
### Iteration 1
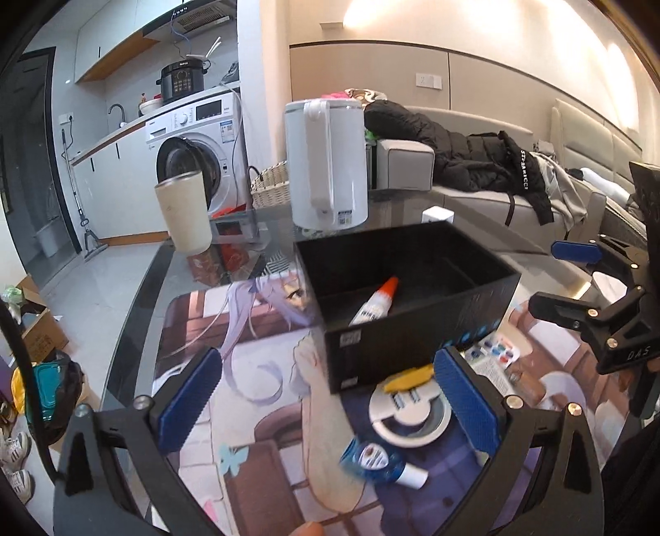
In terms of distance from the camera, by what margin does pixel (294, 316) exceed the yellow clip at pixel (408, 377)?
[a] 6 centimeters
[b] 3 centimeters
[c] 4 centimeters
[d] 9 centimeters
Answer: d
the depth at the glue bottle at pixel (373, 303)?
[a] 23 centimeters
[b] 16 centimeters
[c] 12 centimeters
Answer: a
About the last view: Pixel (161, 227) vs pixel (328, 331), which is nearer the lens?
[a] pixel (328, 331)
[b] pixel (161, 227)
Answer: a
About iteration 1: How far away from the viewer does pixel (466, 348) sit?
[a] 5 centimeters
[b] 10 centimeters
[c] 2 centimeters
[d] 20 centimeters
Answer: d

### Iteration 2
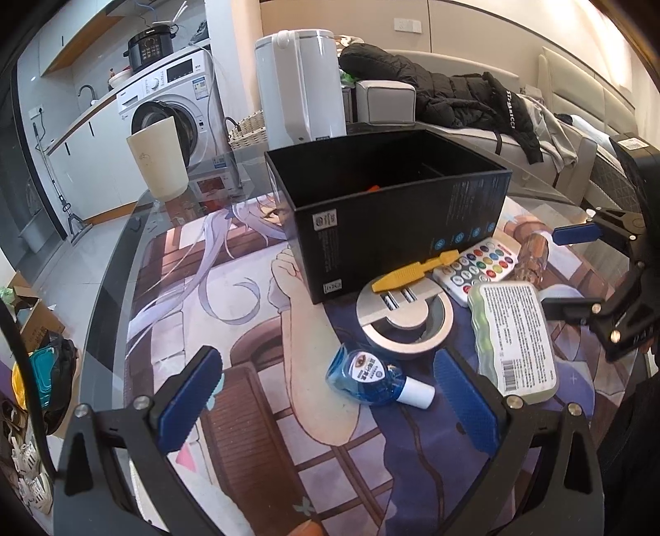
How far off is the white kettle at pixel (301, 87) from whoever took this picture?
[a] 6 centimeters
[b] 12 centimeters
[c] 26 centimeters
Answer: c
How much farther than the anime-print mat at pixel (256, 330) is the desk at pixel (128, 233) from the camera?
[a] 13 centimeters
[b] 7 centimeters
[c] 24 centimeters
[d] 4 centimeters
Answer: a
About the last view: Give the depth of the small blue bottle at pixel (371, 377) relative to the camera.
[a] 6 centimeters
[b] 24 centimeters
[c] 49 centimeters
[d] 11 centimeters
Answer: d
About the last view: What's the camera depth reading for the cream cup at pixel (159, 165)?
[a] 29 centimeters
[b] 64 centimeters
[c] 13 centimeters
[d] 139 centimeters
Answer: a
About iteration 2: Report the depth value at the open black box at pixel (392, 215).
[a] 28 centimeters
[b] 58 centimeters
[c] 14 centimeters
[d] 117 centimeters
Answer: c
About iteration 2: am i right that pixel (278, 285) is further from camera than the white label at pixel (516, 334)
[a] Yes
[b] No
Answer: a
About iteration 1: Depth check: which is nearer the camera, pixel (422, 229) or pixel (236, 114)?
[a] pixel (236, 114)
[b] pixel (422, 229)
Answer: b
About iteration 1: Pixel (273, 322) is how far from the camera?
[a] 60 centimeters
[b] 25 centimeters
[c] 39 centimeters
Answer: b
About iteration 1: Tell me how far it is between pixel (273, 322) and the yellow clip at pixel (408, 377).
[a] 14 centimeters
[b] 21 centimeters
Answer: a
